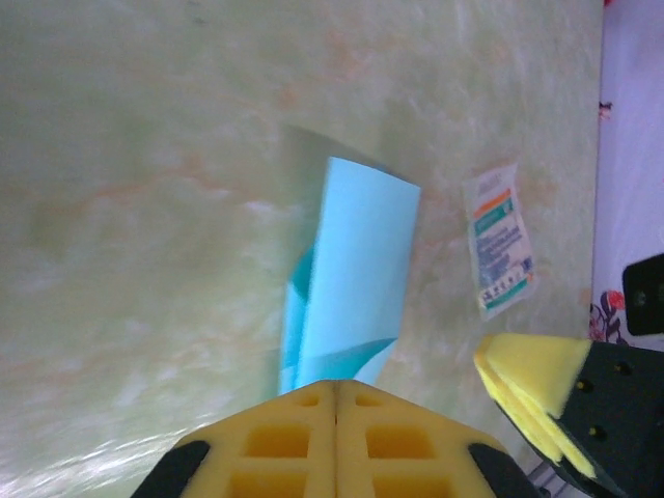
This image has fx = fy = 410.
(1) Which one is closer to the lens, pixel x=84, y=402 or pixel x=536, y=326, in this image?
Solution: pixel x=84, y=402
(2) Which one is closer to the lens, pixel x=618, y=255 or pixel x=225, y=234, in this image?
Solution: pixel x=225, y=234
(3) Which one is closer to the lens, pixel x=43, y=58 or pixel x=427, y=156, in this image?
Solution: pixel x=43, y=58
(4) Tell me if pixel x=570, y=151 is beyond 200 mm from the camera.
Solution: yes
